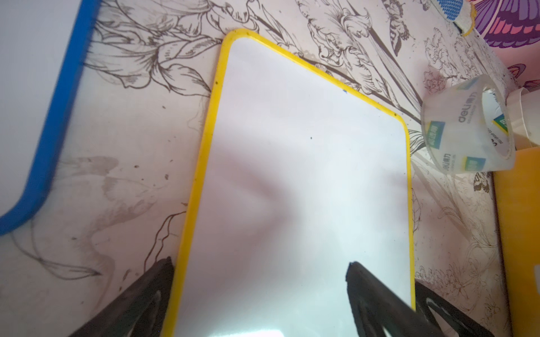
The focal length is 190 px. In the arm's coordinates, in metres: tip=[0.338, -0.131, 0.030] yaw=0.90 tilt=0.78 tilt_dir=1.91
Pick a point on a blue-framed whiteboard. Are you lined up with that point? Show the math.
Blue-framed whiteboard: pixel (45, 28)
Where the gripper would land if lowered straight down: (244, 260)
Error right in the picture ≈ -0.099 m
Error up in the picture ≈ 0.108 m
Picture right, in the arm's axes = (cos(yaw), sin(yaw)) = (cos(0.90), sin(0.90)) = (0.622, 0.783)
Picture up, in the arm's axes = (-sin(yaw), cos(yaw)) = (-0.783, 0.622)
Move = error right × picture right + error up × picture up = -0.099 × (0.622, 0.783) + 0.108 × (-0.783, 0.622) = (-0.146, -0.010) m
Goal = tip + move = (0.338, -0.131) + (-0.146, -0.010) = (0.192, -0.141) m
Distance to move = √((-0.146)² + (-0.010)²) = 0.146 m
Lined up (within 0.02 m)? 0.146 ≥ 0.02, so no
